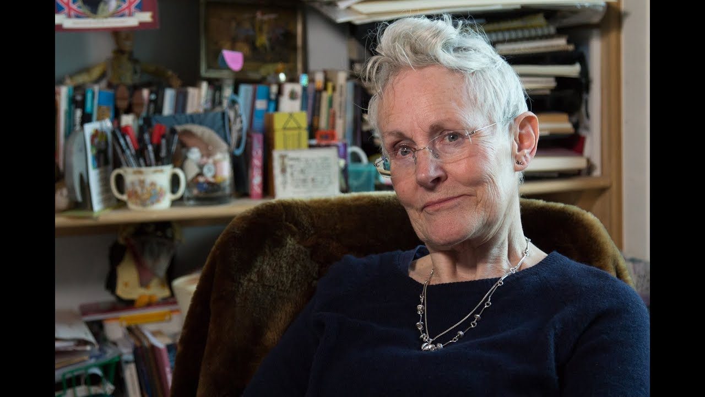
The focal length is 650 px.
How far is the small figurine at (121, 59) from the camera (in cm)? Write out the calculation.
Edges: (63, 79), (181, 80)
Real span parallel to the image plane ≈ 33.7 cm
Span in pixels = sqrt((181 - 63)^2 + (80 - 79)^2) = 118 px
Depth = focal length * real span / span in pixels = 650 * 33.7 / 118 = 185.6 cm
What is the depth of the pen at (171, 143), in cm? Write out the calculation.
Edges: (171, 127), (169, 164)
Real span parallel to the image plane ≈ 9.3 cm
Span in pixels = sqrt((171 - 169)^2 + (164 - 127)^2) = 37 px
Depth = focal length * real span / span in pixels = 650 * 9.3 / 37 = 163.4 cm
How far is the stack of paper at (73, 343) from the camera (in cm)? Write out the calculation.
Edges: (63, 309), (63, 367)
Real span parallel to the image plane ≈ 14.7 cm
Span in pixels = 367 - 309 = 58 px
Depth = focal length * real span / span in pixels = 650 * 14.7 / 58 = 164.7 cm
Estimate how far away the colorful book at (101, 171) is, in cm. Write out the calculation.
Edges: (96, 121), (105, 209)
Real span parallel to the image plane ≈ 22.2 cm
Span in pixels = sqrt((105 - 96)^2 + (209 - 121)^2) = 88 px
Depth = focal length * real span / span in pixels = 650 * 22.2 / 88 = 164.0 cm
